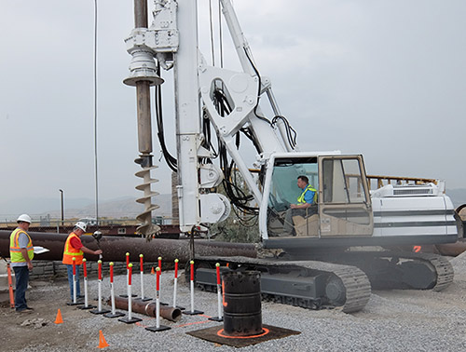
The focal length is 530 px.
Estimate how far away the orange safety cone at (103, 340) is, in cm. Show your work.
Edges: (99, 330), (107, 347)
Real size ≈ 23.3 cm
Size in pixels = √((107 − 99)² + (347 − 330)²) = 19 px
Distance from the camera = focal length × real size ÷ size in pixels = 530 × 23.3 ÷ 19 = 649.9 cm
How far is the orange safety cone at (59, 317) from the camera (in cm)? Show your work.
Edges: (57, 309), (61, 323)
Real size ≈ 23.9 cm
Size in pixels = √((61 − 57)² + (323 − 309)²) = 15 px
Distance from the camera = focal length × real size ÷ size in pixels = 530 × 23.9 ÷ 15 = 844.5 cm
